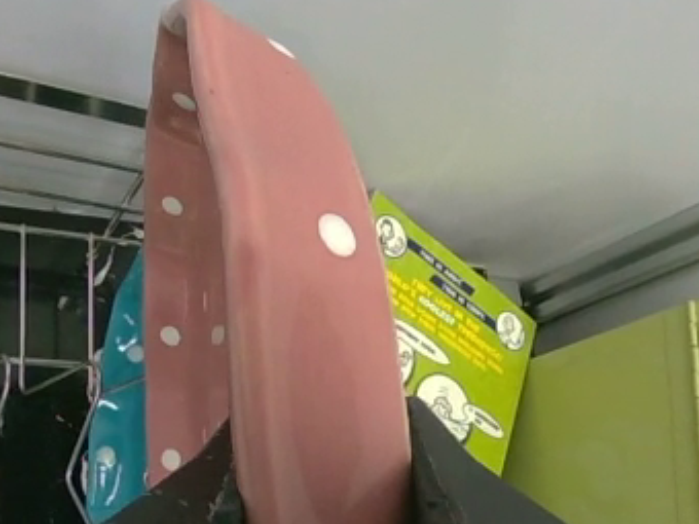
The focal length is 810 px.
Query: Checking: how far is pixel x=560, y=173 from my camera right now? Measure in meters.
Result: 0.441 meters.
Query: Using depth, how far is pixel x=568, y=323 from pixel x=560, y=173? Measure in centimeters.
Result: 18.4 centimeters.
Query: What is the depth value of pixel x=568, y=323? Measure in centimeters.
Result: 59.2 centimeters.
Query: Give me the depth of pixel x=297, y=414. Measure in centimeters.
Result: 10.0 centimeters.
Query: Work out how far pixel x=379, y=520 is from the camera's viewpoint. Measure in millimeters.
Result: 101 millimeters.
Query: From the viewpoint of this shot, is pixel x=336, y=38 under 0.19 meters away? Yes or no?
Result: No.
